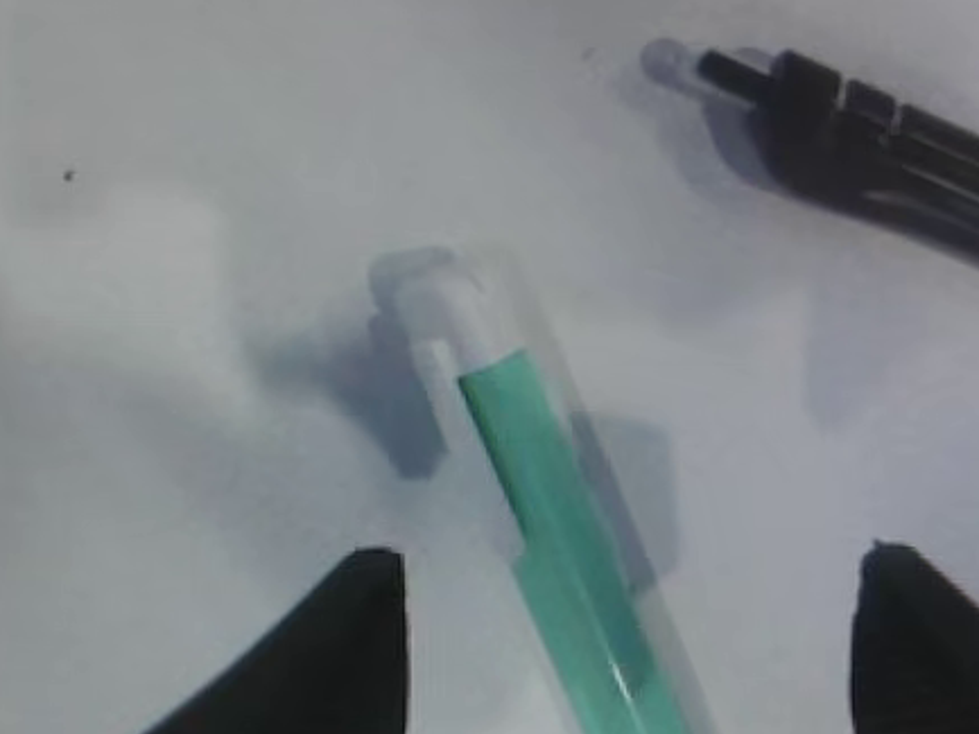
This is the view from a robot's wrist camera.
The lateral move that lines the hand up with the black pen at column 842, row 145 is 26 mm right.
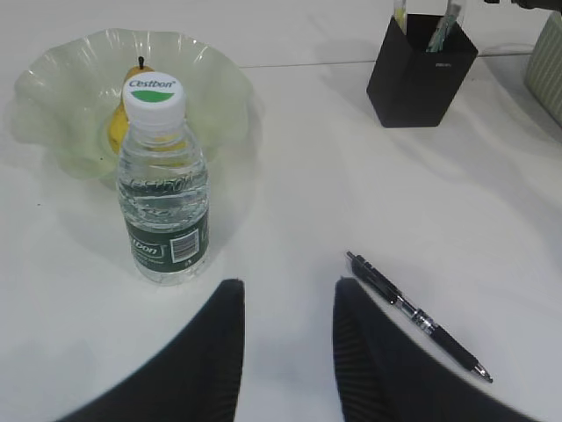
The lateral move that lines the hand up with the pen holder at column 414, row 83 is 137 mm right.
